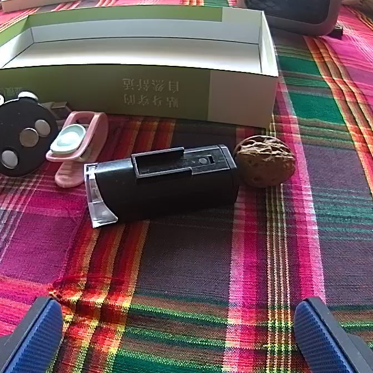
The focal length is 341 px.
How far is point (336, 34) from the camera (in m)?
0.329
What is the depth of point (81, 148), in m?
0.153
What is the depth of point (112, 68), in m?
0.178
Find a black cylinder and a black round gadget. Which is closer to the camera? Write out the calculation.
Black cylinder: pixel (167, 184), depth: about 14.0 cm
Black round gadget: pixel (18, 142), depth: about 16.5 cm
Depths: 14.0 < 16.5
Closer: black cylinder
